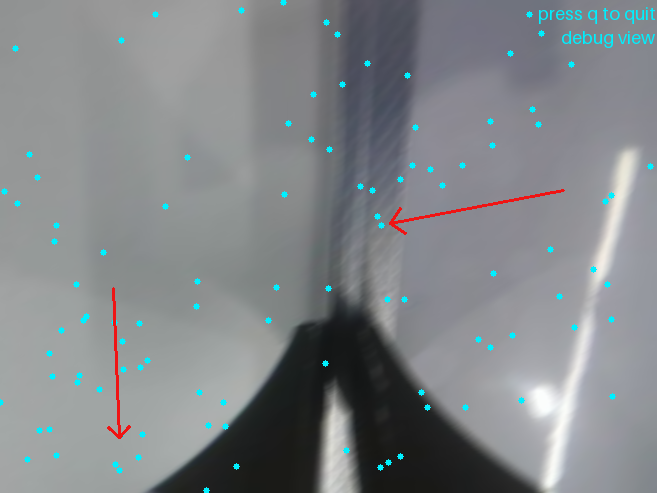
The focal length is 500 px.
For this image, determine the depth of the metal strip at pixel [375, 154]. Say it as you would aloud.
One hundred twenty-two millimetres.
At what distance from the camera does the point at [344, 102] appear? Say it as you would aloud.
One hundred seventeen millimetres.
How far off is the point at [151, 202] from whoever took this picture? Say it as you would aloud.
One hundred seventeen millimetres.
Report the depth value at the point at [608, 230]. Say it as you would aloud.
One hundred forty-seven millimetres.
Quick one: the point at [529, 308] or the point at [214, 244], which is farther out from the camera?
The point at [529, 308].
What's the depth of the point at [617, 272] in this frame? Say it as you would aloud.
One hundred fifty-three millimetres.
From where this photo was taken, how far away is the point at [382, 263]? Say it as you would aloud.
One hundred thirty-one millimetres.
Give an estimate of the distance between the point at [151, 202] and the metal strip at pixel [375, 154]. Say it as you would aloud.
Fifty-four millimetres.
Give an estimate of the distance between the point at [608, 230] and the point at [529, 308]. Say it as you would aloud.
Thirty-two millimetres.
